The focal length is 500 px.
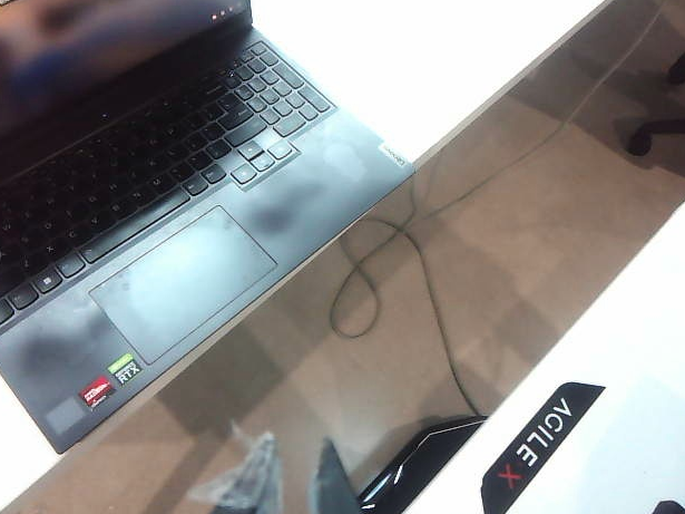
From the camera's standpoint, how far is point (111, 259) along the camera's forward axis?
394 millimetres

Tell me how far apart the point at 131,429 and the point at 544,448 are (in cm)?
91.4

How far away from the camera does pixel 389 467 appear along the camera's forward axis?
3.394 feet

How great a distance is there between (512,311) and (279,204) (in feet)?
3.170

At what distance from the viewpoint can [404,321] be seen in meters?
1.213

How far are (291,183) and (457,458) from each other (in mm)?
259

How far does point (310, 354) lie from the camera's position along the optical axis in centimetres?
115.4

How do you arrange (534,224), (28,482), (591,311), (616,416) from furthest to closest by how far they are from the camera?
(534,224) → (591,311) → (616,416) → (28,482)

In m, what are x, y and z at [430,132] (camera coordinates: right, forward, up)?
(0.089, 0.511, 0.127)

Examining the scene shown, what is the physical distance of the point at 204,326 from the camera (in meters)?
0.378

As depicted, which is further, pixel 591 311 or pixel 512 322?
pixel 512 322

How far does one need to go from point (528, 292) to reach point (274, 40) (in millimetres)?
968

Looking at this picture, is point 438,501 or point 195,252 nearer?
point 438,501

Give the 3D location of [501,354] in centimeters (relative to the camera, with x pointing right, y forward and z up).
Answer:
(37.9, 120.0, -23.1)

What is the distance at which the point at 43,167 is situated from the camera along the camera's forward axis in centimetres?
42.5

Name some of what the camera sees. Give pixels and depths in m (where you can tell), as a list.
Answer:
- keypad [267,95]: 0.481 m
- cable [434,311]

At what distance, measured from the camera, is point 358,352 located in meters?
1.166

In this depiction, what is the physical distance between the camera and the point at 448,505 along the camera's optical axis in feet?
1.165
